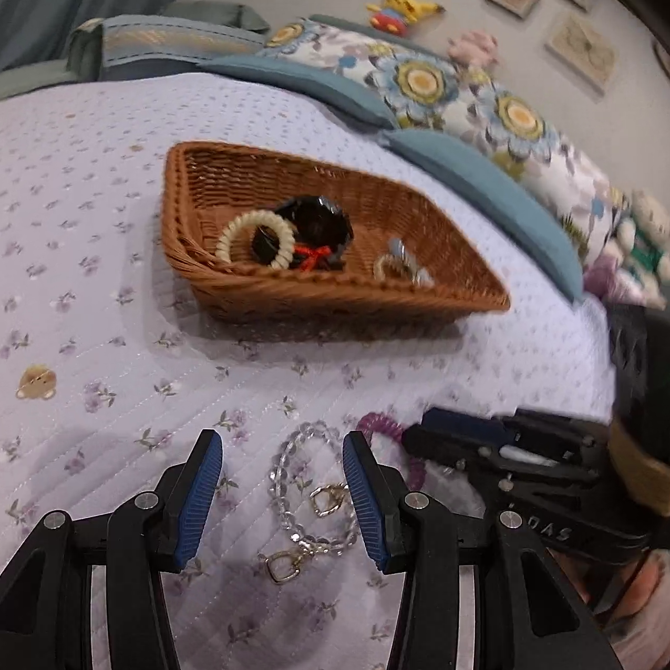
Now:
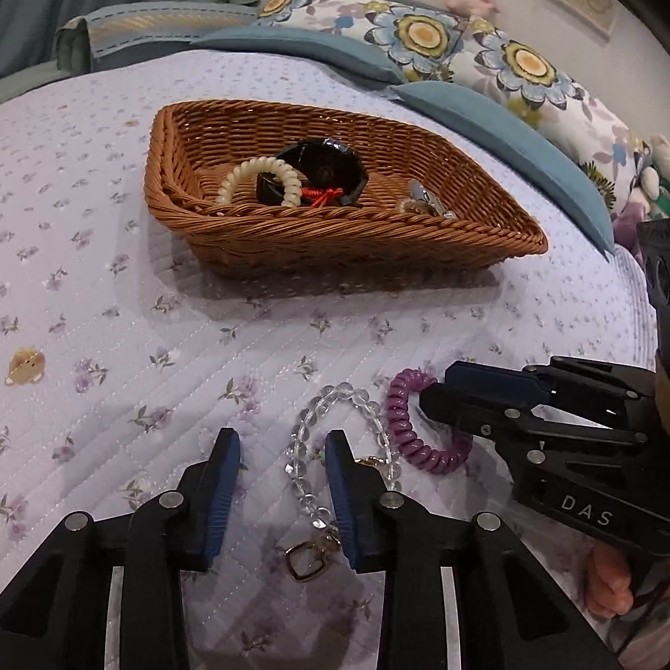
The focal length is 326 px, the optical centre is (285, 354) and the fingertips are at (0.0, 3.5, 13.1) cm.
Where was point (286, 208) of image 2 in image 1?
[282, 269]
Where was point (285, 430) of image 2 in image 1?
[269, 456]
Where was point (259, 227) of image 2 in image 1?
[261, 287]
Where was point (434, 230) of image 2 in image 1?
[407, 296]
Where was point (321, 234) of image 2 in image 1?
[312, 297]
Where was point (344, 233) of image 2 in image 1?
[331, 296]
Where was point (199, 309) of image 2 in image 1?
[198, 347]
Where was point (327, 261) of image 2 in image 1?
[309, 312]
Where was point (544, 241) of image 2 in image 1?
[506, 301]
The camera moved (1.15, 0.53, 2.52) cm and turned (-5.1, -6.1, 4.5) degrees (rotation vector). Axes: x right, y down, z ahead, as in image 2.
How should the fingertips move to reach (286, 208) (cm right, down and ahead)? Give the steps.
Match in image 1: (282, 269)
Lens distortion: too large to triangulate
Depth by eye ≈ 12.4 cm
Right of the camera ≈ 0.1 cm
Down from the camera ≈ -5.9 cm
From the fingertips = (right, down, depth) − fingertips = (0.1, -5.9, 12.4) − (0.0, 3.5, 13.1) = (0.1, -9.4, -0.7) cm
Is that point where the fingertips would close? no
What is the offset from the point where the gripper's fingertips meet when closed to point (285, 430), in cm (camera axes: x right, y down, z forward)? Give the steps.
Match in image 1: (269, 456)
Lens distortion: small
Without the rotation = (269, 456) rotated by (5.1, 6.1, -4.5) degrees = (310, 425)
Parallax in x = 310 − 285 = 25 px
Pixels from centre = 310 − 285 = 25 px
Depth = (focal length × move right − pixels from centre × move ahead) / parallax = (326 × 1.15 − 25 × 2.52) / 25 = (374.9 − 63) / 25 = 311.9 / 25 = 12.5 cm
Right of the camera = (x − centre x) × depth / focal length = (285 − 285) × 12.5 / 326 = 0.0 cm
Down from the camera = (y − centre y) × depth / focal length = (430 − 354) × 12.5 / 326 = 2.9 cm
From the fingertips = (right, down, depth) − fingertips = (0.0, 2.9, 12.5) − (0.0, 3.5, 13.1) = (0.0, -0.6, -0.6) cm
Is that point where the fingertips would close? yes
